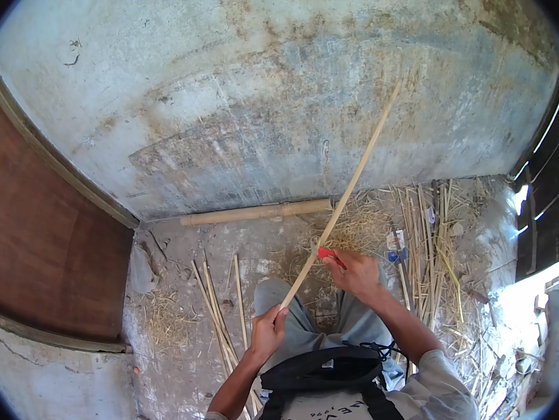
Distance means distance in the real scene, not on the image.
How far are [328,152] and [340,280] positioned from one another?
578mm

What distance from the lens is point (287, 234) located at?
1.058m

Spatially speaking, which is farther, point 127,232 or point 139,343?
point 127,232

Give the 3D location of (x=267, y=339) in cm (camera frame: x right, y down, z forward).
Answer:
(-2.3, 26.4, 38.4)

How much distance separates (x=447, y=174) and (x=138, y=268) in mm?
1870

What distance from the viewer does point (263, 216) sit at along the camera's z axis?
1.086 m

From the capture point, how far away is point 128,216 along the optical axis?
44.28 inches

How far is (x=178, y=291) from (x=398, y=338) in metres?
1.046

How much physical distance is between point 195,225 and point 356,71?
1079 mm

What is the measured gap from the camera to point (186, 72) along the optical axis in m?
0.505

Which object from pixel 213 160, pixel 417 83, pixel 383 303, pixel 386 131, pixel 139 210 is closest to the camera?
pixel 383 303

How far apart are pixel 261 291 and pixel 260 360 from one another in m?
0.227

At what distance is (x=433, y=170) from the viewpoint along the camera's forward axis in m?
0.923

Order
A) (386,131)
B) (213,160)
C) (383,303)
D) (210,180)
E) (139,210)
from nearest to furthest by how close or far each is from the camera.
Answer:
(383,303) < (386,131) < (213,160) < (210,180) < (139,210)

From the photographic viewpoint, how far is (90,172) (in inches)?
31.03

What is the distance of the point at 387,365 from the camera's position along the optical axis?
42.4 cm

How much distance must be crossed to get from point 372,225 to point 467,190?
711 mm

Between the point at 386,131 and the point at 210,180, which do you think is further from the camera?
the point at 210,180

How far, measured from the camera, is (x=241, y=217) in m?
1.105

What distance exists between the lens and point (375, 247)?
3.040 feet

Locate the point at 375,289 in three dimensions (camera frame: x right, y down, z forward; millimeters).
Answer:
(201, 166, 400)

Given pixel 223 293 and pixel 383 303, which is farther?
pixel 223 293

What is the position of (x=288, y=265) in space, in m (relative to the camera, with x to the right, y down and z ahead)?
(0.043, 0.258, 0.988)
